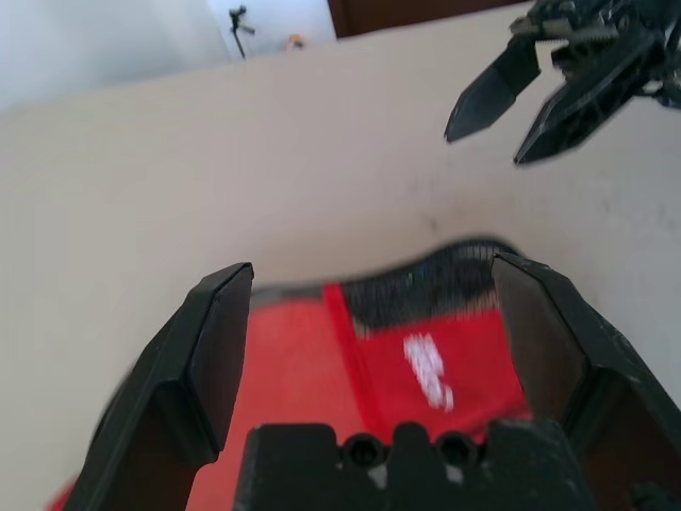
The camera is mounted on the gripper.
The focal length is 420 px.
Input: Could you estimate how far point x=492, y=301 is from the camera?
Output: 23.7 centimetres
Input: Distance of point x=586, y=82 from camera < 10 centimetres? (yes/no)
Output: no
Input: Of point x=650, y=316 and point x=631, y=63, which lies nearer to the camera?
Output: point x=631, y=63
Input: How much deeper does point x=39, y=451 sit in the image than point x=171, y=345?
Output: 16.8 centimetres
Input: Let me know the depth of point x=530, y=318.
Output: 9.6 centimetres
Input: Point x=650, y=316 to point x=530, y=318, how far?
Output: 18.1 centimetres
